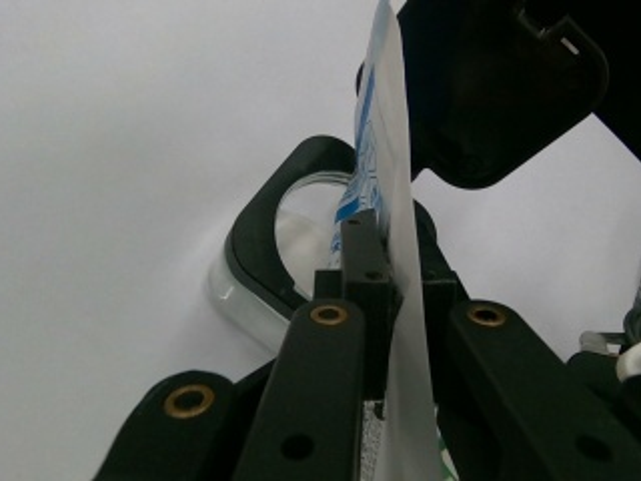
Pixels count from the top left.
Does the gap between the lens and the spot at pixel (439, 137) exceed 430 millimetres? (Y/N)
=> N.
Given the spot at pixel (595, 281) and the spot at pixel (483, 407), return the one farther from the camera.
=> The spot at pixel (595, 281) sits farther back.
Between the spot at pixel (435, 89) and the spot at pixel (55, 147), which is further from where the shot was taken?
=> The spot at pixel (55, 147) lies farther out.
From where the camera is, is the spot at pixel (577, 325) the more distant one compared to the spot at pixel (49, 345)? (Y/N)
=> Y.
